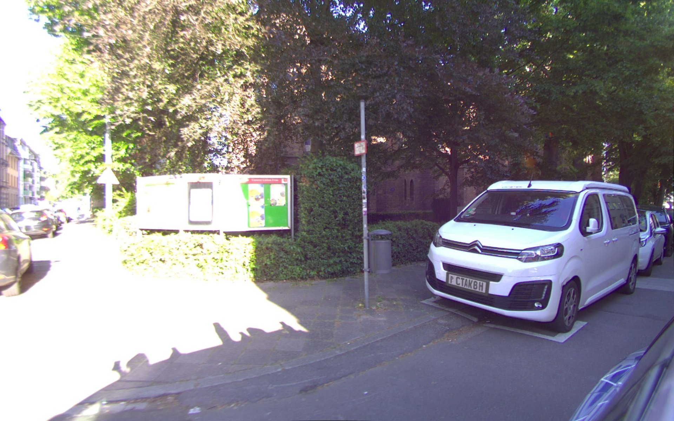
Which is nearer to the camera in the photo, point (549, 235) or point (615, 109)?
point (549, 235)

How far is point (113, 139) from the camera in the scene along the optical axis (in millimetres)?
18292

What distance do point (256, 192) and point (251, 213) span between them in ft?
1.35

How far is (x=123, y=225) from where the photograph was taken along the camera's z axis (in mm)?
7652

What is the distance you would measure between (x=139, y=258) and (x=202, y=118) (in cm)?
324

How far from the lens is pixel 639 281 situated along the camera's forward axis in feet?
23.7

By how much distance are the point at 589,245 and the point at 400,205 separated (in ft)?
70.8

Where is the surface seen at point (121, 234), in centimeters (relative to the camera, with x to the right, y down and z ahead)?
(-458, 59, 755)

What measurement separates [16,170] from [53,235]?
7305cm

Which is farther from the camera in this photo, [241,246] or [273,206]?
[273,206]

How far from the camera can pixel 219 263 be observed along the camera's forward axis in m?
6.59

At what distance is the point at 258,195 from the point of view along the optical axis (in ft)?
22.9

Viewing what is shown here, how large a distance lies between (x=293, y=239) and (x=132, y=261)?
11.5ft

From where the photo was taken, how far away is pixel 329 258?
6801 millimetres

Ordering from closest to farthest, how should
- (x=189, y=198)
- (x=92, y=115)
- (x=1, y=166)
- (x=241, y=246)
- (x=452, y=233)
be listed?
(x=452, y=233) → (x=241, y=246) → (x=189, y=198) → (x=92, y=115) → (x=1, y=166)

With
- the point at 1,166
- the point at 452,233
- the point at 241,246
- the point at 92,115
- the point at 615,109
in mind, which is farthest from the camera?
the point at 1,166

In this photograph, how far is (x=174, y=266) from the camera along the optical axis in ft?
21.9

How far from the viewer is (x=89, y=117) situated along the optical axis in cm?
1968

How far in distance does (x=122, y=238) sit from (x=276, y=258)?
349 cm

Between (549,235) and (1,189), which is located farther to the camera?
(1,189)

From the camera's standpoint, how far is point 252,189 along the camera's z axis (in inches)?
273

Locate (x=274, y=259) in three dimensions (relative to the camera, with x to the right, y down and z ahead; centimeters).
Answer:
(-108, 95, 651)

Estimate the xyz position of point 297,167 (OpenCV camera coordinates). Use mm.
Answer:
(-724, -798, 7313)
